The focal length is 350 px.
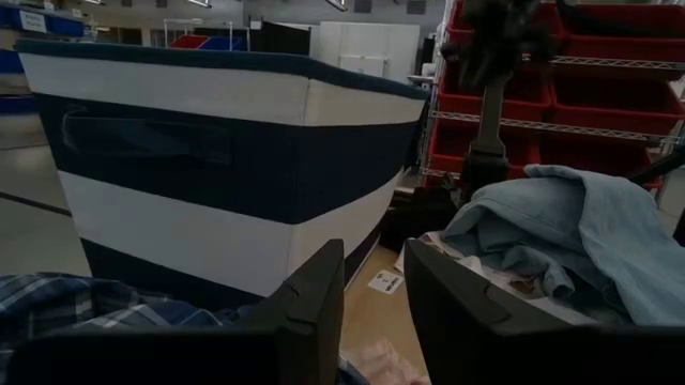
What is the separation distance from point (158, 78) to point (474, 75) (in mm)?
482

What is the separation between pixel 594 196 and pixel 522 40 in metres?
0.25

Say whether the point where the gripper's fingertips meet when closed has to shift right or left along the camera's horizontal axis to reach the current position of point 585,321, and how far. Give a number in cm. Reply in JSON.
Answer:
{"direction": "right", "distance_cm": 26.3}

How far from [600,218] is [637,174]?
30.9cm

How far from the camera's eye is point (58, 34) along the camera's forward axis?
328.8cm

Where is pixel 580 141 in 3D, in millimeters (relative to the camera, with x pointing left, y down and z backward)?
(-1315, -302, -1916)

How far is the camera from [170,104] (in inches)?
8.56

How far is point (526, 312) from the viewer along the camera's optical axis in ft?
0.20

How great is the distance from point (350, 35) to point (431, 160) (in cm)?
298.4

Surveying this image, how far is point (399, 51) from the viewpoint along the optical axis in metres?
4.39

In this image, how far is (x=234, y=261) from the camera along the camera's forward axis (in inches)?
9.83

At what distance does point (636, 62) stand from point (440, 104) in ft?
3.12

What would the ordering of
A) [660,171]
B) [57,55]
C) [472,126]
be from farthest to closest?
[472,126] → [660,171] → [57,55]

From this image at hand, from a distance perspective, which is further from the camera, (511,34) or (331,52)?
(331,52)

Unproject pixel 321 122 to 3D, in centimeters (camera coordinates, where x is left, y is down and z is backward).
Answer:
(1.4, -4.4, -20.6)

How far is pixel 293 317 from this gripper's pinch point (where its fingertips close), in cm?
5.3

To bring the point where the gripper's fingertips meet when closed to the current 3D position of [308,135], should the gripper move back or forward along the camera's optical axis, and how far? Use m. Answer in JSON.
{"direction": "forward", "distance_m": 0.094}

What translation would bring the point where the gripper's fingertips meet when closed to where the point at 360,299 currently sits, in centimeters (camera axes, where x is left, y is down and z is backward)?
(-0.8, 10.6, -30.8)

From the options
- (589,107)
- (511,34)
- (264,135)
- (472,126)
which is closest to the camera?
(264,135)

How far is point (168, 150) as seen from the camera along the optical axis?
0.689 feet

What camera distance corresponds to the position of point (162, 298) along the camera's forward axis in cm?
26.4

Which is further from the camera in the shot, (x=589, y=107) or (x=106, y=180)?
(x=589, y=107)

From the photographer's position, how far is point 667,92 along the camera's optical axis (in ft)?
5.79

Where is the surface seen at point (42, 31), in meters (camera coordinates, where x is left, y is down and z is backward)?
(2.795, -1.519, -3.174)

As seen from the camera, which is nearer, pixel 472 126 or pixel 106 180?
pixel 106 180

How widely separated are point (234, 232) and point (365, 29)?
4.72 m

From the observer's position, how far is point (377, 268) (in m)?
0.50
